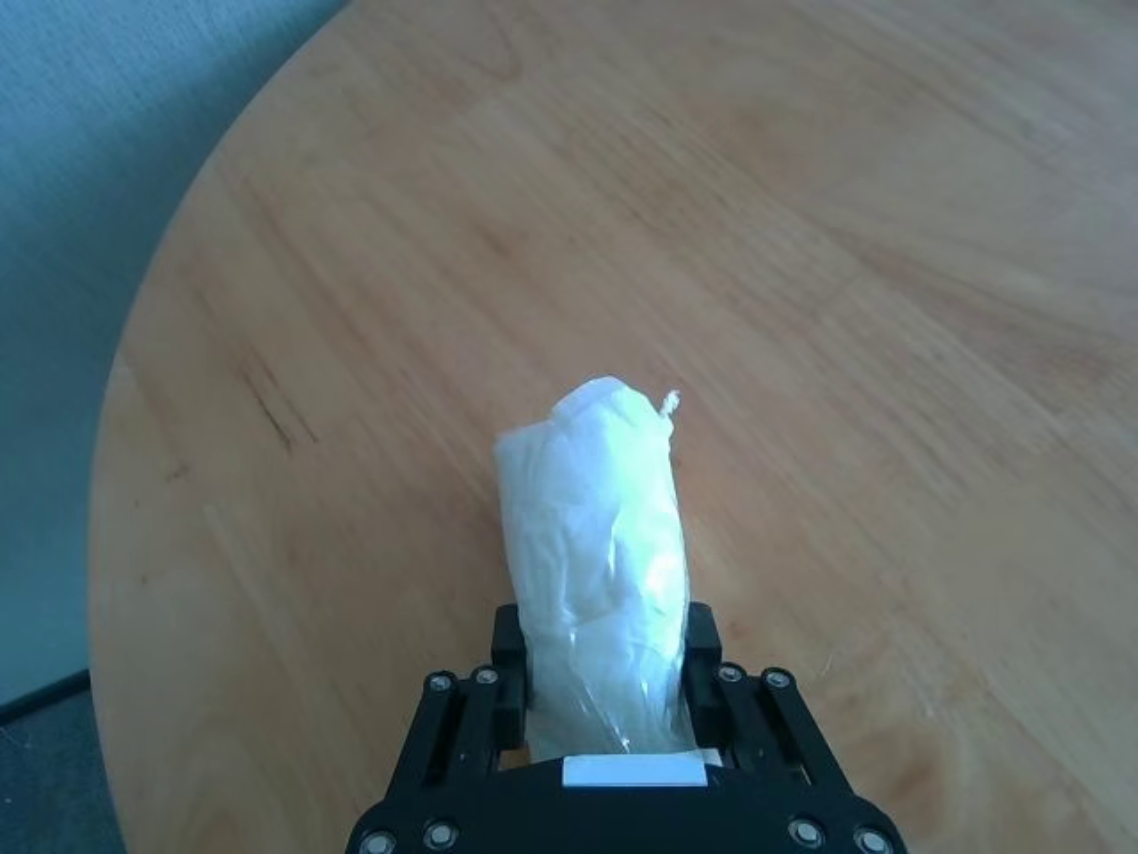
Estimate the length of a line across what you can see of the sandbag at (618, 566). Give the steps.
Actual size ~ 4.0 cm
Edges: (508, 573), (686, 562)
Apparent size = sqrt((686 - 508)**2 + (573 - 562)**2) = 178 px
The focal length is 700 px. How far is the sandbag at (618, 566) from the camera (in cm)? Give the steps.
Depth = focal length * actual size / apparent size = 700 * 4.0 / 178 = 15.7 cm
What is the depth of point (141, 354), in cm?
25.8
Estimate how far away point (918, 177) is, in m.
0.248
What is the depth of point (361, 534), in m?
0.218
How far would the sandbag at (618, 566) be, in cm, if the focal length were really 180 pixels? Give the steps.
Depth = focal length * actual size / apparent size = 180 * 4.0 / 178 = 4.0 cm
